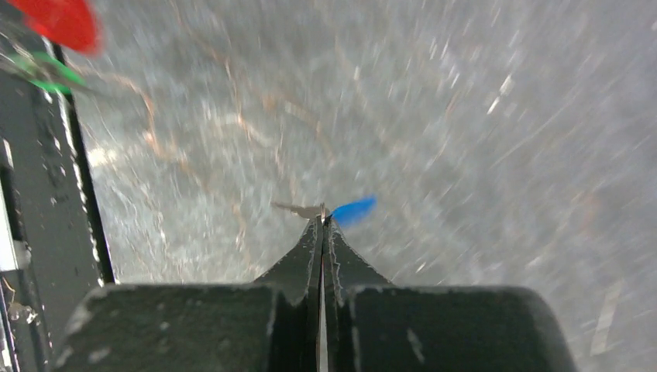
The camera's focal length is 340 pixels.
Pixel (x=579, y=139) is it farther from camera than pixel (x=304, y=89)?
yes
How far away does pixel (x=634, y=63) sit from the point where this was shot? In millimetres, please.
roughly 329 millimetres
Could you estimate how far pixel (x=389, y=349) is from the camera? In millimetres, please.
roughly 30 millimetres
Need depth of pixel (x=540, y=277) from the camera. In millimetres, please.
roughly 292 millimetres
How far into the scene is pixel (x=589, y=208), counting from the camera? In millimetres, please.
roughly 307 millimetres
